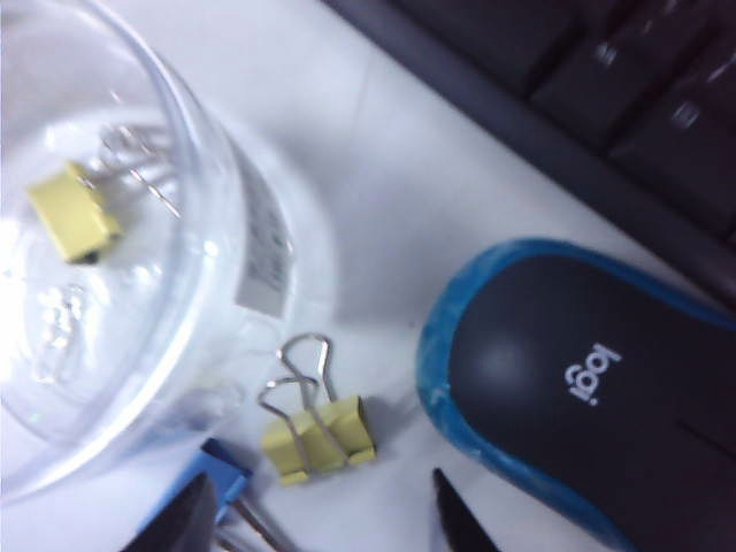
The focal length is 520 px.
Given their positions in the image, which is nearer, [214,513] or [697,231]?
[214,513]

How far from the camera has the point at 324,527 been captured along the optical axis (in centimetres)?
13.6

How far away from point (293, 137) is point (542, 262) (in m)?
0.08

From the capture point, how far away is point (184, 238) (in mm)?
88

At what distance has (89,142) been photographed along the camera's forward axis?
0.16 metres

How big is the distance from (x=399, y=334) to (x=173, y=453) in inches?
2.75

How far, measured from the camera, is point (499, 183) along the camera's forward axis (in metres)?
0.15

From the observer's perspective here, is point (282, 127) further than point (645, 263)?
Yes

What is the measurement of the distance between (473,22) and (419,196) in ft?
0.15

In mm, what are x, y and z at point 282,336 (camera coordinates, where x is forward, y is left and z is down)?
(146, 26, 17)

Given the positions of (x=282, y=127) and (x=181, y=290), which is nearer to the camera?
(x=181, y=290)

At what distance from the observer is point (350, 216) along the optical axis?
15.1cm

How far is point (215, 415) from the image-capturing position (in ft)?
0.47

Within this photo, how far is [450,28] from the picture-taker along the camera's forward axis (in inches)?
5.44

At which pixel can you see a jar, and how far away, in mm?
(205, 293), 92 mm

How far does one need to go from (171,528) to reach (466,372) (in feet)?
0.20

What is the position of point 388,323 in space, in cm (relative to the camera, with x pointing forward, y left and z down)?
(14.4, -0.4, 1.4)

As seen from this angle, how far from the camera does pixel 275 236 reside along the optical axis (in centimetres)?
12.5
